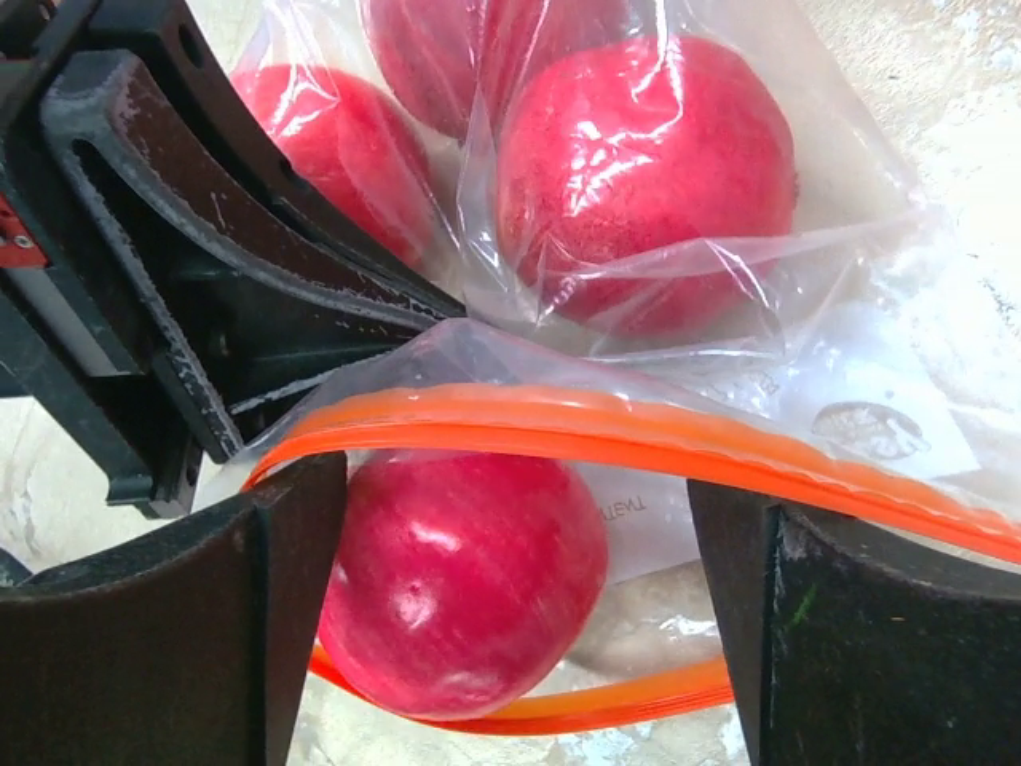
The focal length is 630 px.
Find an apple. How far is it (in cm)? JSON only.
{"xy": [469, 575], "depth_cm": 13.2}
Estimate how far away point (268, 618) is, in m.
0.10
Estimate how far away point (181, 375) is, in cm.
13.8
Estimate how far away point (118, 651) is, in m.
0.07
